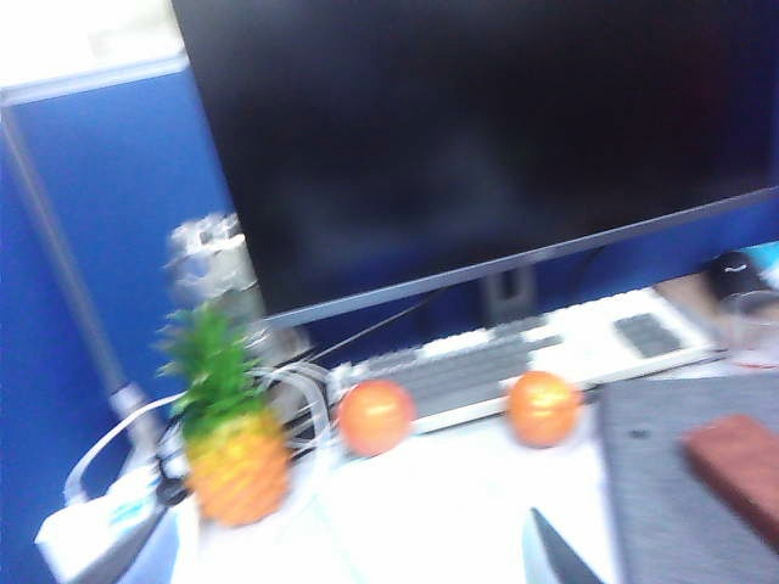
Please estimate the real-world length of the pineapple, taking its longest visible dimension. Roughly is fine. roughly 218mm
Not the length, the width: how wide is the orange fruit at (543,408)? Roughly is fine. roughly 72mm
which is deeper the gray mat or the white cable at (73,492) the white cable
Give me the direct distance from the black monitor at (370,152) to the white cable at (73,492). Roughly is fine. roughly 470mm
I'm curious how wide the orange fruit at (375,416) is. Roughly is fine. roughly 78mm
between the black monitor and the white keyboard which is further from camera the white keyboard
